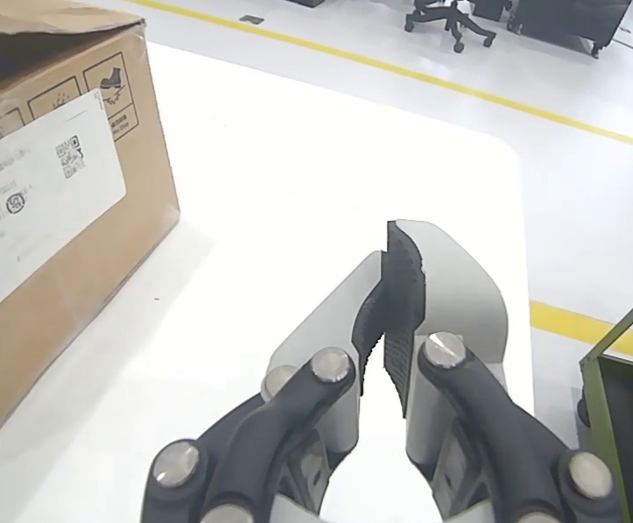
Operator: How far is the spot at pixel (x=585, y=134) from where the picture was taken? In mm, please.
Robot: 1952 millimetres
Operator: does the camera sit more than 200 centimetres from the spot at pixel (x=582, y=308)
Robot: no
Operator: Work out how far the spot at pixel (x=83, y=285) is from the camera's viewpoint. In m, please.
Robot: 0.295 metres
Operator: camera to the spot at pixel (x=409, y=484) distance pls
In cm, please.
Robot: 25.0 centimetres
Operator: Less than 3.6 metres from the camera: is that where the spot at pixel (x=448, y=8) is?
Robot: yes
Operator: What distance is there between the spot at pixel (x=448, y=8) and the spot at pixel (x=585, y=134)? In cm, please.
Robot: 121.9 centimetres
